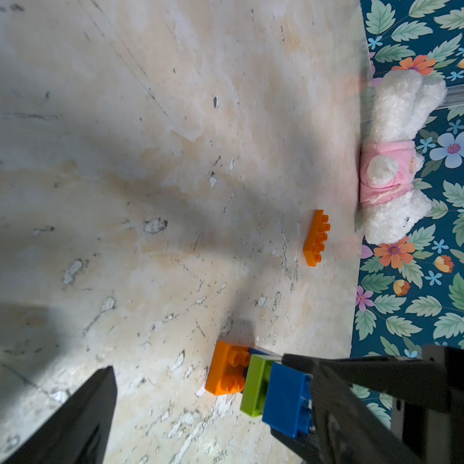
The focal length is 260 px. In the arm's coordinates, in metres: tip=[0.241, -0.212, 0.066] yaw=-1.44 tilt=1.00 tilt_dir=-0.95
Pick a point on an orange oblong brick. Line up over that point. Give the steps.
Orange oblong brick: at (226, 381)
Where the gripper would land: (129, 340)
Error right in the image ≈ 0.067 m
Error up in the image ≈ -0.049 m
Image right, in the arm's axes = (cos(yaw), sin(yaw)) = (cos(-1.44), sin(-1.44)) = (0.130, -0.991)
Image up, in the arm's axes = (-sin(yaw), cos(yaw)) = (0.991, 0.130)
Move = error right × image right + error up × image up = 0.067 × (0.130, -0.991) + (-0.049) × (0.991, 0.130) = (-0.040, -0.073) m
Goal = tip + move = (0.241, -0.212) + (-0.040, -0.073) = (0.201, -0.285) m
Distance to move = √((-0.040)² + (-0.073)²) = 0.083 m
Lined up before the move (within 0.02 m)? 0.083 ≥ 0.02, so no
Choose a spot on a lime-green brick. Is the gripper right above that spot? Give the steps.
Lime-green brick: at (260, 364)
Where the gripper would land: (129, 340)
Error right in the image ≈ 0.071 m
Error up in the image ≈ -0.033 m
Image right, in the arm's axes = (cos(yaw), sin(yaw)) = (cos(-1.44), sin(-1.44)) = (0.130, -0.991)
Image up, in the arm's axes = (-sin(yaw), cos(yaw)) = (0.991, 0.130)
Move = error right × image right + error up × image up = 0.071 × (0.130, -0.991) + (-0.033) × (0.991, 0.130) = (-0.023, -0.075) m
Goal = tip + move = (0.241, -0.212) + (-0.023, -0.075) = (0.218, -0.287) m
Distance to move = √((-0.023)² + (-0.075)²) = 0.078 m
Lined up (within 0.02 m)? 0.078 ≥ 0.02, so no
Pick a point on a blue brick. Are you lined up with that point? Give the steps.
Blue brick: at (288, 418)
Where the gripper would land: (129, 340)
Error right in the image ≈ 0.057 m
Error up in the image ≈ -0.047 m
Image right, in the arm's axes = (cos(yaw), sin(yaw)) = (cos(-1.44), sin(-1.44)) = (0.130, -0.991)
Image up, in the arm's axes = (-sin(yaw), cos(yaw)) = (0.991, 0.130)
Move = error right × image right + error up × image up = 0.057 × (0.130, -0.991) + (-0.047) × (0.991, 0.130) = (-0.039, -0.063) m
Goal = tip + move = (0.241, -0.212) + (-0.039, -0.063) = (0.202, -0.275) m
Distance to move = √((-0.039)² + (-0.063)²) = 0.074 m
Lined up (within 0.02 m)? 0.074 ≥ 0.02, so no
